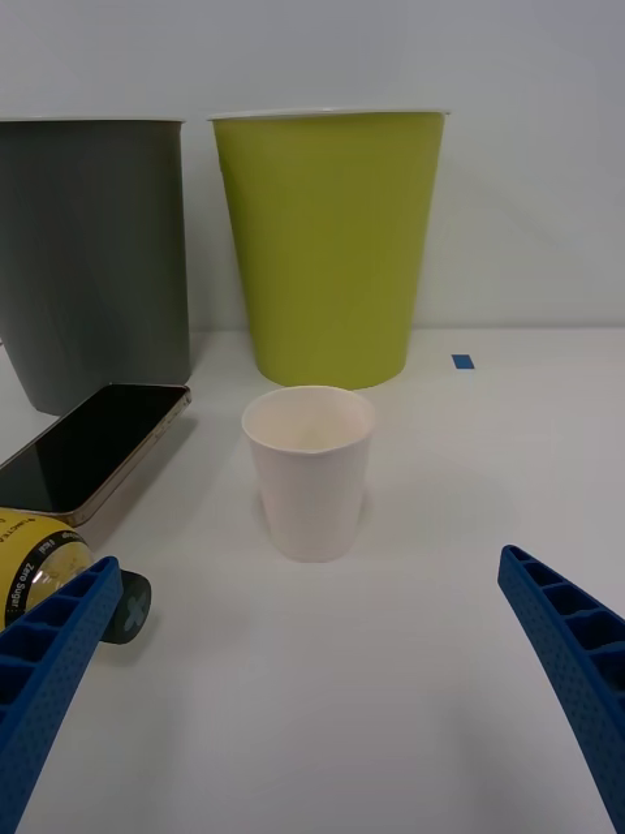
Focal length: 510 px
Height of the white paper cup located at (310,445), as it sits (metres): 0.08
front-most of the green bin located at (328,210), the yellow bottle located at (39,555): yellow bottle
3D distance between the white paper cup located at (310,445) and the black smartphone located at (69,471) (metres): 0.14
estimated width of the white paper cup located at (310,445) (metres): 0.05
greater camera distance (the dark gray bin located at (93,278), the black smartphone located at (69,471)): dark gray bin
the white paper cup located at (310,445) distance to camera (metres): 0.31
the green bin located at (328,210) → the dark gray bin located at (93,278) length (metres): 0.19
